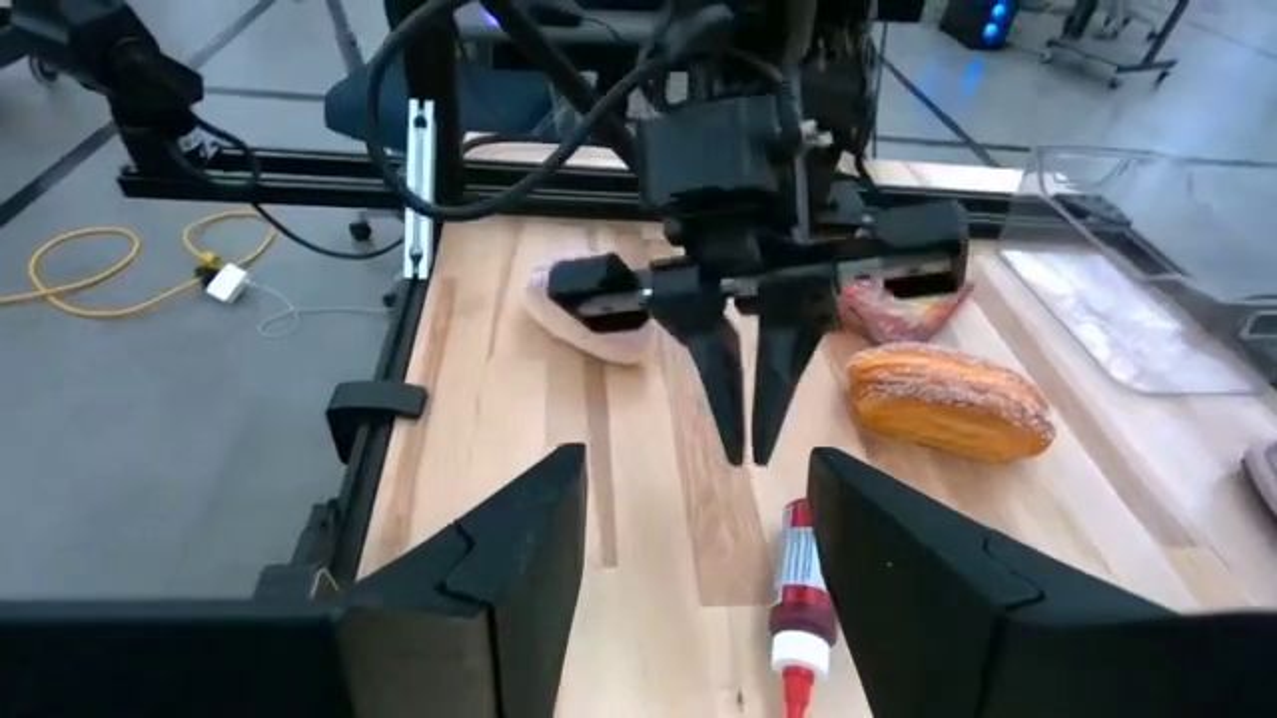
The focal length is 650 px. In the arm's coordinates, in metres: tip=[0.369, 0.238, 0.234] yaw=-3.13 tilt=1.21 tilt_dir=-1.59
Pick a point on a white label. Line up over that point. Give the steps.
White label: at (799, 555)
Going straight down, the gripper lands: below the picture
Gap right in the picture: about 0.099 m
Gap up in the picture: about 0.134 m
Picture right, in the arm's axes = (cos(yaw), sin(yaw)) = (cos(-3.13), sin(-3.13)) = (-1.000, -0.012)
Picture up, in the arm's axes = (-sin(yaw), cos(yaw)) = (0.012, -1.000)
Move = gap right * picture right + gap up * picture up = 0.099 * (-1.000, -0.012) + 0.134 * (0.012, -1.000) = (-0.097, -0.135) m
Goal = tip + move = (0.369, 0.238) + (-0.097, -0.135) = (0.272, 0.103) m
Distance to move = sqrt((-0.097)^2 + (-0.135)^2) = 0.166 m
Lined up already (within 0.02 m)? 0.166 >= 0.02, so no
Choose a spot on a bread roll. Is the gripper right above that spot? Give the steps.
Bread roll: at (948, 401)
Going straight down, the gripper lands: below the picture
Gap right in the picture: about 0.212 m
Gap up in the picture: about 0.236 m
Picture right, in the arm's axes = (cos(yaw), sin(yaw)) = (cos(-3.13), sin(-3.13)) = (-1.000, -0.012)
Picture up, in the arm's axes = (-sin(yaw), cos(yaw)) = (0.012, -1.000)
Move = gap right * picture right + gap up * picture up = 0.212 * (-1.000, -0.012) + 0.236 * (0.012, -1.000) = (-0.209, -0.239) m
Goal = tip + move = (0.369, 0.238) + (-0.209, -0.239) = (0.160, -0.001) m
Distance to move = sqrt((-0.209)^2 + (-0.239)^2) = 0.317 m
Lined up (within 0.02 m)? 0.317 >= 0.02, so no
